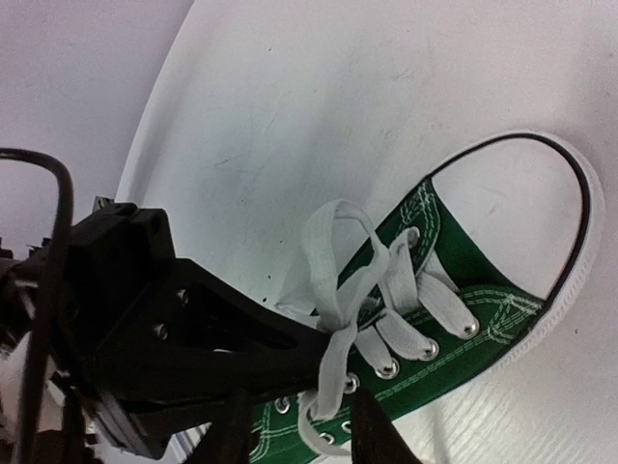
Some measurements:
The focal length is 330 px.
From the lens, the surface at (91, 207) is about 57.5 cm away.
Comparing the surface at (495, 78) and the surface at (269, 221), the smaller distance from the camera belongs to the surface at (495, 78).
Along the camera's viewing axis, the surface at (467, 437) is 13.3 cm out.
